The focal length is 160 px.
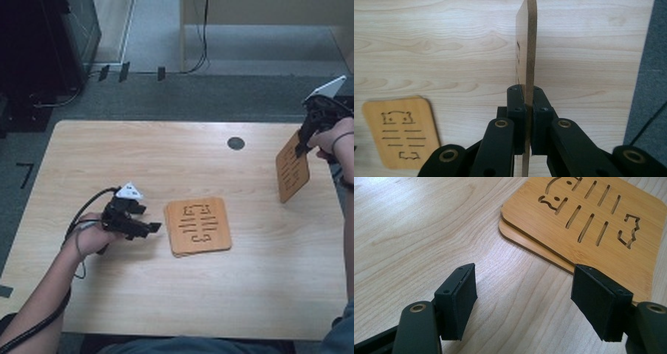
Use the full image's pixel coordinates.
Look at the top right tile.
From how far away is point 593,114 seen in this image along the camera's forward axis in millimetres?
223

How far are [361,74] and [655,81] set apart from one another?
42.47 inches

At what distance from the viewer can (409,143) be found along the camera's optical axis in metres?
0.291

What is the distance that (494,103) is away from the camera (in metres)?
0.248

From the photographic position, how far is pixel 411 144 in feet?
0.952

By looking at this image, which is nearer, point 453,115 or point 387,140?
point 453,115

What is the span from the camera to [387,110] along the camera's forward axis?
28.1 cm

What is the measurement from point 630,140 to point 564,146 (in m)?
1.051

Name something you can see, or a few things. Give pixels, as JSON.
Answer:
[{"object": "thin square bamboo coaster", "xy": [526, 44]}]

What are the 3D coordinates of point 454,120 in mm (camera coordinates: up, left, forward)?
(-54, 95, 270)

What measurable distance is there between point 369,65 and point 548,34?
0.991 ft

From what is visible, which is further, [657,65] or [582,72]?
[657,65]

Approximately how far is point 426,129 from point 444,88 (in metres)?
0.082

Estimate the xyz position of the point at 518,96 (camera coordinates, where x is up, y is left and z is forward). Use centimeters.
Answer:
(-0.5, -0.5, 9.5)

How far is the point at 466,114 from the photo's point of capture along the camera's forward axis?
26.2cm

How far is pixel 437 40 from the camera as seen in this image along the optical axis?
0.788ft

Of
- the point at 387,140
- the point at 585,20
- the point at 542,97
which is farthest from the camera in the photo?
the point at 387,140

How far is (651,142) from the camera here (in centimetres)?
84.6
